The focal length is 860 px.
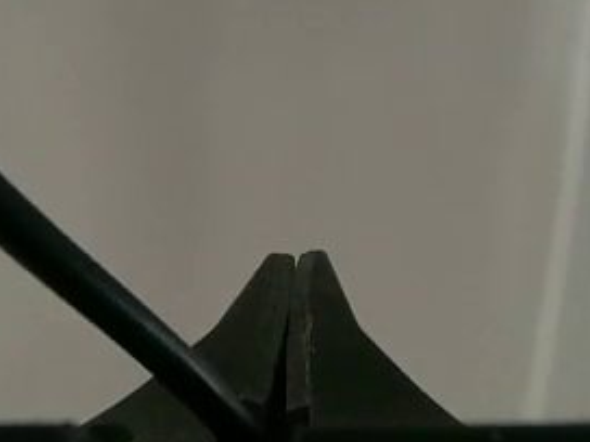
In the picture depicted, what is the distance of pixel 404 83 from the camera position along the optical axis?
22.35 inches

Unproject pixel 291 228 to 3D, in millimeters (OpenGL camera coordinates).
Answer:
(-2, -4, -615)

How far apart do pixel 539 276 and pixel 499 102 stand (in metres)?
0.136

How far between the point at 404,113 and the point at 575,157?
12.4cm

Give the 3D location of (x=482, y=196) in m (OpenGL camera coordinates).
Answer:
(0.132, 0.018, -0.597)

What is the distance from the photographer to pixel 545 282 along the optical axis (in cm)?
62.3

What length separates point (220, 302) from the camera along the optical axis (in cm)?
64.3

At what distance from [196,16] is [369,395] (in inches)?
19.79

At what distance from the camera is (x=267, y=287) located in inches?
4.81

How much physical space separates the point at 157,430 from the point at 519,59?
0.523 meters

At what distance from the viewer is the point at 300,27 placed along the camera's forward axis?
55.7 centimetres

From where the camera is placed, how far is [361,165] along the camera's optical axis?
59.3cm

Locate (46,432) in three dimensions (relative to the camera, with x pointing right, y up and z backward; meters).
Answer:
(-0.010, -0.008, -0.035)

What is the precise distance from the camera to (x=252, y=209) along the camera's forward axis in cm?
61.1

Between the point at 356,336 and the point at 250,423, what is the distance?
25 millimetres

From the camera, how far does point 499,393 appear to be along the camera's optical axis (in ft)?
2.170

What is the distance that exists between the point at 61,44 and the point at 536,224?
1.150ft

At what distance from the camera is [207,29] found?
0.561 m
